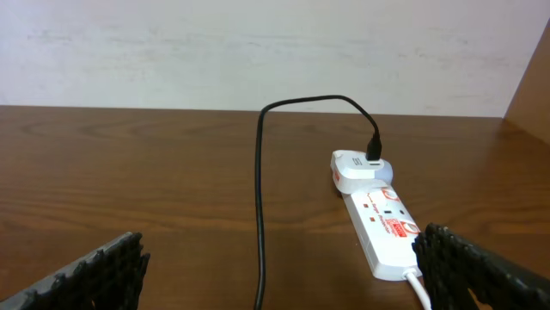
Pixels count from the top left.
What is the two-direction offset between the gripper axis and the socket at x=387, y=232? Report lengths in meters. right: 0.120 and down: 0.126
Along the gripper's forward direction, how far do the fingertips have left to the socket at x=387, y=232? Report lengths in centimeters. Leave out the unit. 16.1
